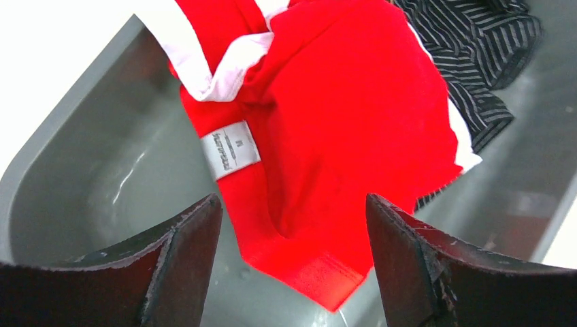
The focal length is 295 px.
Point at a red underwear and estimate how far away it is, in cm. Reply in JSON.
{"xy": [340, 122], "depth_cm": 15.2}
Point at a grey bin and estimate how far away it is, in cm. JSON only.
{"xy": [102, 171], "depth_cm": 17.9}
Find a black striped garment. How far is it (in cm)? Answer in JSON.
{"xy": [470, 47], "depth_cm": 21.7}
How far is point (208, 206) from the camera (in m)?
0.126
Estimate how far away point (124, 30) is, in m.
0.143
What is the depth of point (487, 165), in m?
0.227
